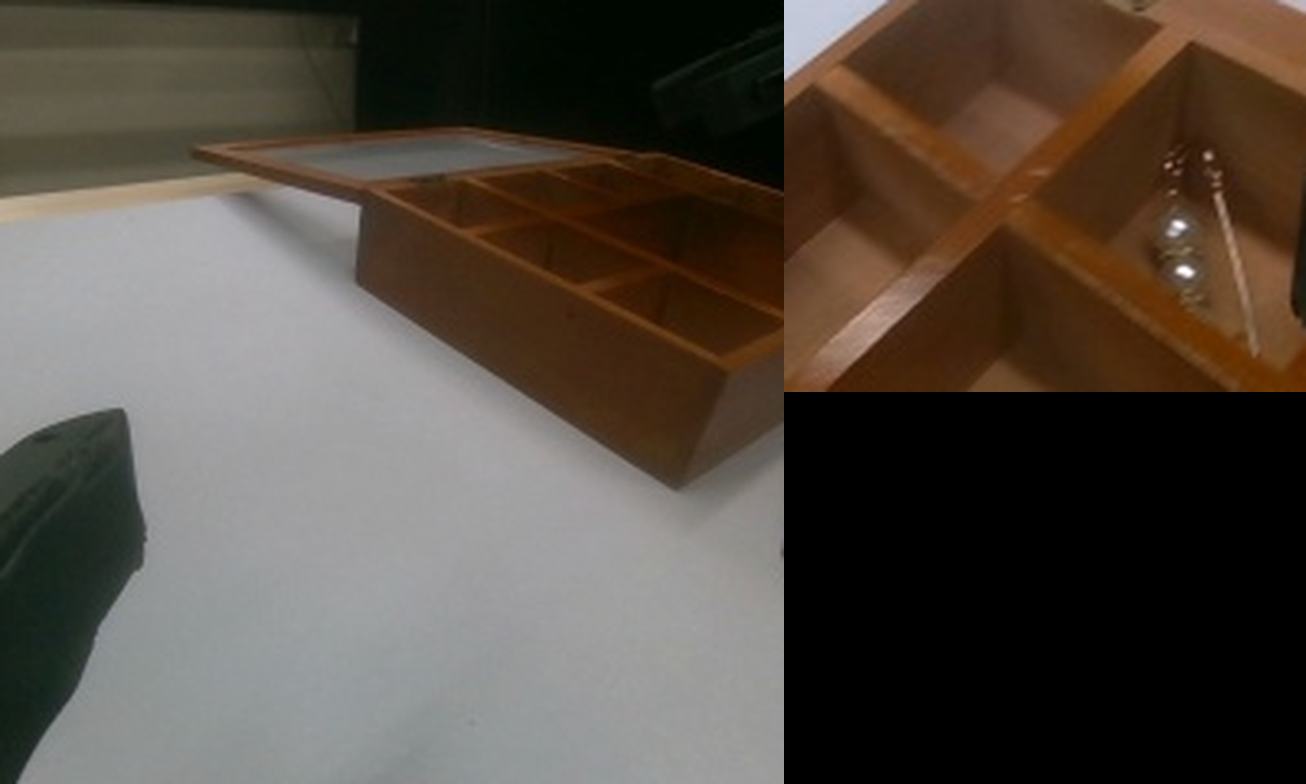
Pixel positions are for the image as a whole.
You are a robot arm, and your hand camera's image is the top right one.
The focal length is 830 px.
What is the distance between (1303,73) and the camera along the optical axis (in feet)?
0.604

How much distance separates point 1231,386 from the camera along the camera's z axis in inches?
5.74

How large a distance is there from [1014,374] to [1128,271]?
0.180ft

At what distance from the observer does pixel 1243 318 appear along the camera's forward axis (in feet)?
0.675

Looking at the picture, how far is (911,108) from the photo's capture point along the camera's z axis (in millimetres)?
229

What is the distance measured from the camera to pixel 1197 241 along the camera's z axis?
218 mm

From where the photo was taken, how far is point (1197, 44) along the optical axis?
0.627 feet

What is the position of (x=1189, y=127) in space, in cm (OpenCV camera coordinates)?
(3.5, -1.7, 21.2)

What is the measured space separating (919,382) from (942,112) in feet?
0.303

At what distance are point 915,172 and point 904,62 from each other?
4.5 centimetres

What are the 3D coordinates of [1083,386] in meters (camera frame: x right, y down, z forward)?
(0.008, 0.043, 0.195)

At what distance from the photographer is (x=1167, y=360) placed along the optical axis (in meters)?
0.156

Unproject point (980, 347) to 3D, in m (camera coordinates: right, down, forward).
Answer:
(-0.015, 0.035, 0.191)

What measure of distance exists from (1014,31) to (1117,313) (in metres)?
0.109

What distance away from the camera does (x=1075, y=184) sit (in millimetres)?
185

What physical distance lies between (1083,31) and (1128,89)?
3.9 cm

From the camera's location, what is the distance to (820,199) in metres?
0.220

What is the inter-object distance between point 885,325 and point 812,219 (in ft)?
0.247
